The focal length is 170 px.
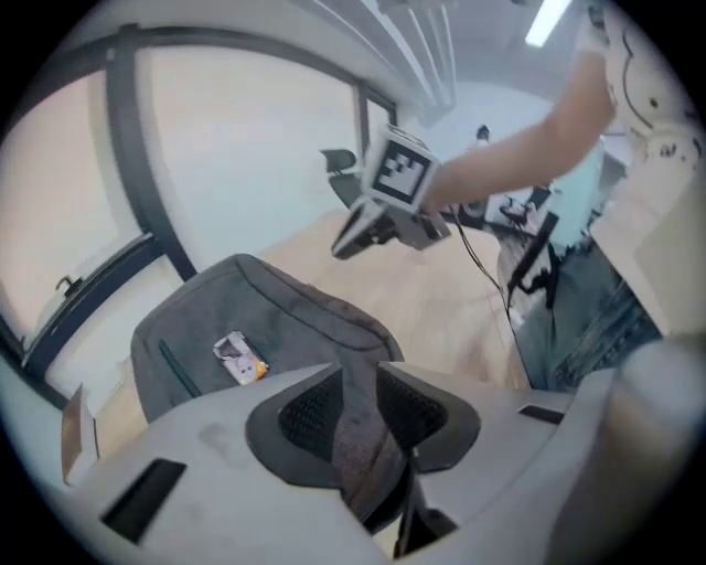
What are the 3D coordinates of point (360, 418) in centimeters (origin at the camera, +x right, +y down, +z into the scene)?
(0.5, 13.6, 13.9)

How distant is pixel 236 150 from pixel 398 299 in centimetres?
94.2

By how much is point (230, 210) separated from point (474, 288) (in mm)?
982

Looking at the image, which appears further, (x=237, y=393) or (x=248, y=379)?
(x=248, y=379)

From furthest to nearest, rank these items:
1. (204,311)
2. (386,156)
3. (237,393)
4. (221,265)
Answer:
(221,265) → (204,311) → (386,156) → (237,393)

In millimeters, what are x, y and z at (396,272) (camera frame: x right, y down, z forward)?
(97, -24, 385)

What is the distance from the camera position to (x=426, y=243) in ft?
0.77

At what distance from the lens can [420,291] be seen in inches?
12.91

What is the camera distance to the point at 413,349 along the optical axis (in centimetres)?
23.4

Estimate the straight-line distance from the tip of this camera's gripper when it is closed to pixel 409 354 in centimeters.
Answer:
14.7

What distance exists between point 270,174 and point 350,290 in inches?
33.59

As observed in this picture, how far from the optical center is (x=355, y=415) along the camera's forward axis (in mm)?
142

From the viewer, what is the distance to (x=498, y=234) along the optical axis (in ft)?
7.79

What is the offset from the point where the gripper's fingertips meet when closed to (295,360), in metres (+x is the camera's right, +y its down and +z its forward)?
(-0.085, 0.047, 0.086)

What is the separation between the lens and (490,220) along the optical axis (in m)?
2.62

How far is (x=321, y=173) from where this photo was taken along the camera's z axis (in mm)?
1056

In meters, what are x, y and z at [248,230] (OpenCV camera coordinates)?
(-0.553, -0.271, 0.761)

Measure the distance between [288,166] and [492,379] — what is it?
119.7 cm

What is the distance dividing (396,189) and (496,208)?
375.9cm

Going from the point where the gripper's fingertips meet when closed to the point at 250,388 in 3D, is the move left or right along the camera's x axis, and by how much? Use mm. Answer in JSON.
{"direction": "left", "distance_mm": 59}

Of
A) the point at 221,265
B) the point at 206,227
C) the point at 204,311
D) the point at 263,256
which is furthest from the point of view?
the point at 206,227

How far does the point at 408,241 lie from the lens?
0.775 ft

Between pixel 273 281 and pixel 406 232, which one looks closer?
pixel 406 232

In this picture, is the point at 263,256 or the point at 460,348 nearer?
the point at 460,348

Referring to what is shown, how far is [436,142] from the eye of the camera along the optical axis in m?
2.12

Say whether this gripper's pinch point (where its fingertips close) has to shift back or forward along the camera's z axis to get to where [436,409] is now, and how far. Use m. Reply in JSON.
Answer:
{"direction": "back", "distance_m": 0.052}

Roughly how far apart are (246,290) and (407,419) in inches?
11.41
